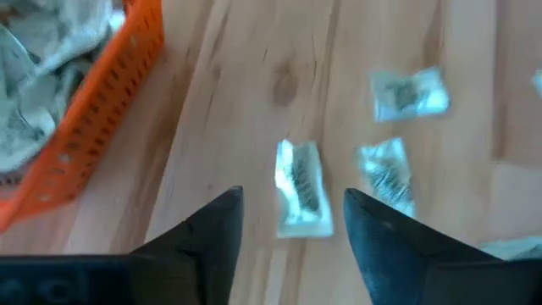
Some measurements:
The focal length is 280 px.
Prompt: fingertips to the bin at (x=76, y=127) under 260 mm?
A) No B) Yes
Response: B) Yes

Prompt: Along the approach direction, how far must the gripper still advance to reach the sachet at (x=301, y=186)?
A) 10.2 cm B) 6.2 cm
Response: B) 6.2 cm

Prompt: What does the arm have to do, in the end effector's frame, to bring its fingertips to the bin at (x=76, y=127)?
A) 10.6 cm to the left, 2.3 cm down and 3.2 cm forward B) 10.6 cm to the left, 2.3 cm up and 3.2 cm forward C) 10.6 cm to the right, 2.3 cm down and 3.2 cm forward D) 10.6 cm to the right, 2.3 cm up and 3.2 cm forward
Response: B) 10.6 cm to the left, 2.3 cm up and 3.2 cm forward

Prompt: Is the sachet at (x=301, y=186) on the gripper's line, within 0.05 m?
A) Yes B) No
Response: A) Yes

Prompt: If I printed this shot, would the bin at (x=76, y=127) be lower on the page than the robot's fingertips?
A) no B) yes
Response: A) no

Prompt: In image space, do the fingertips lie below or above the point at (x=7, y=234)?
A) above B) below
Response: A) above

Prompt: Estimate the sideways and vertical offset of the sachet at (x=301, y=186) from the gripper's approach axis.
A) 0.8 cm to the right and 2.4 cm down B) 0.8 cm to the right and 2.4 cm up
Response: A) 0.8 cm to the right and 2.4 cm down

